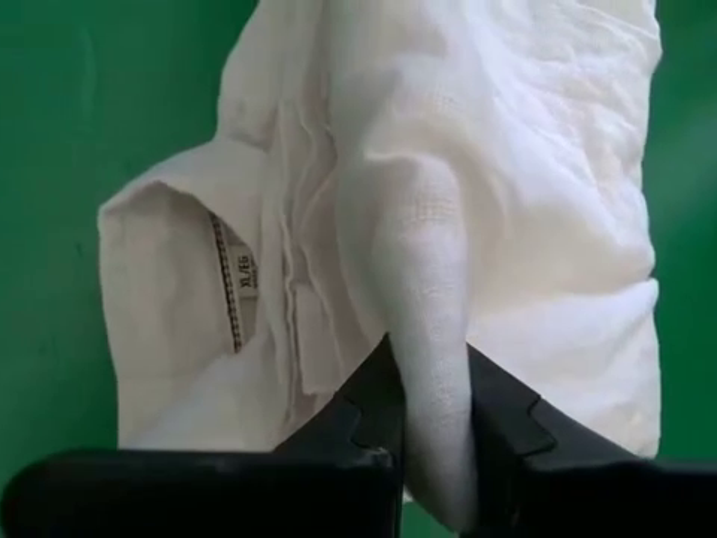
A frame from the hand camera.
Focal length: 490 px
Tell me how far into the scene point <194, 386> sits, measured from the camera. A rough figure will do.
16 centimeters.
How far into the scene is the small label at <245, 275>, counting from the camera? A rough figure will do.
16 centimeters.
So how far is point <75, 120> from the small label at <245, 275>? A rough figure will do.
8 centimeters.
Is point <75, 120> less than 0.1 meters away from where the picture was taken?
No.
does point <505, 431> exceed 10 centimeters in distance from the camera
No.
